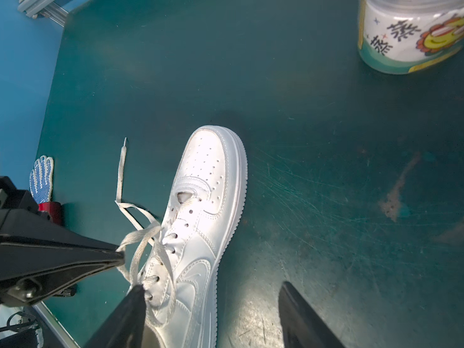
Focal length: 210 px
Prompt: To reach the white sneaker @ (x=194, y=233), which way would the small jar @ (x=414, y=33) need to slide across the image, right or left?
Response: Left

Prompt: Moving the small jar @ (x=414, y=33) toward the white sneaker @ (x=194, y=233): up or down, as seen in the picture?
Response: Down

